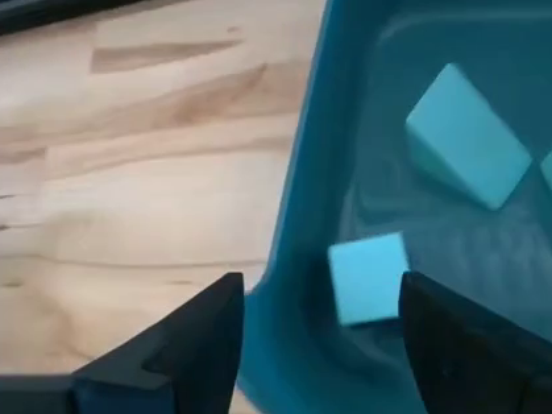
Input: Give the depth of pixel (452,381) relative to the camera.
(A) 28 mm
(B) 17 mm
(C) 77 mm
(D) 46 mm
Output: C
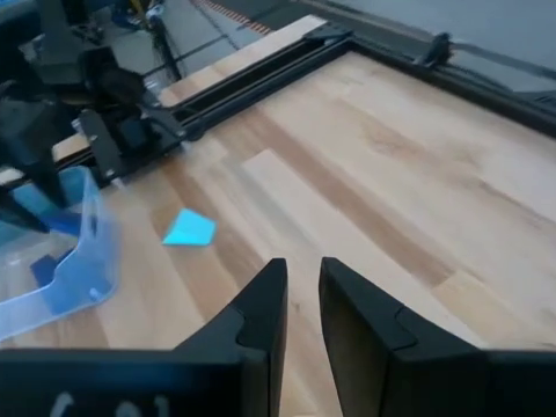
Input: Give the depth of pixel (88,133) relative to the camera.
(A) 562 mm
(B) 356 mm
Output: A
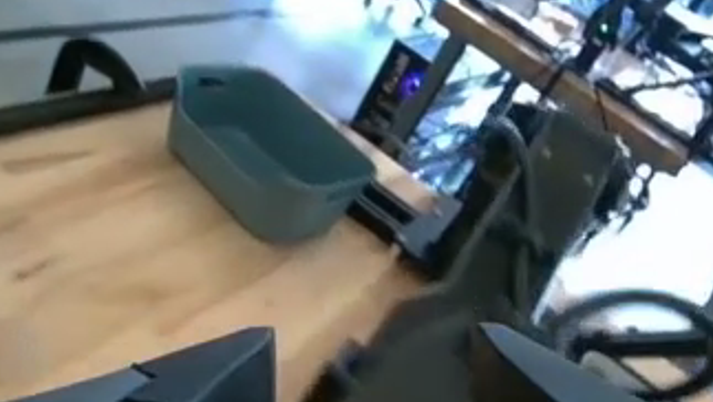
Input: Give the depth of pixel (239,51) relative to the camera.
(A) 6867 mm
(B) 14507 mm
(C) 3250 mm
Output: C
